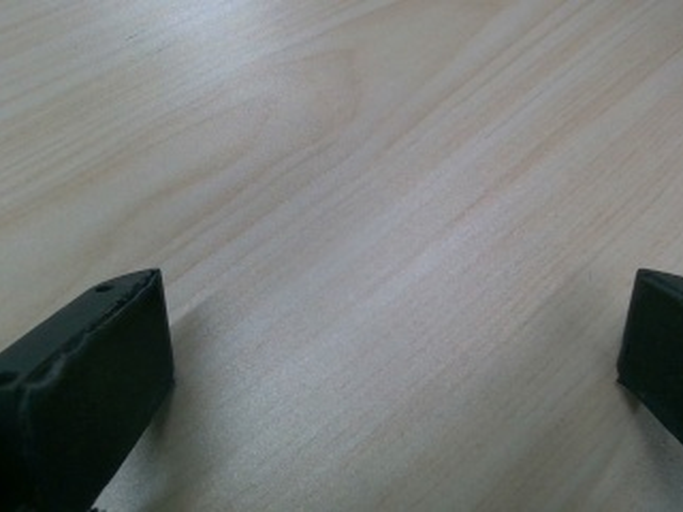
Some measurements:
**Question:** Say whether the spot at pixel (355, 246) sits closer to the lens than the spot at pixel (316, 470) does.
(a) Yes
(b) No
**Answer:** b

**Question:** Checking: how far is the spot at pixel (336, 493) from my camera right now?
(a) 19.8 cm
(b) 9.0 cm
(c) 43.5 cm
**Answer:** b

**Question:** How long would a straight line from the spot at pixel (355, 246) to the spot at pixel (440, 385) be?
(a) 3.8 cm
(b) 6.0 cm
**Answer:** a

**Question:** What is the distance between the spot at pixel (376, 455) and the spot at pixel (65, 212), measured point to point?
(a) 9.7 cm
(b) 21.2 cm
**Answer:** a

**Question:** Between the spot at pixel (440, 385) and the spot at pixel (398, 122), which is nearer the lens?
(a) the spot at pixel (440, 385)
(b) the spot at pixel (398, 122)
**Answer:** a

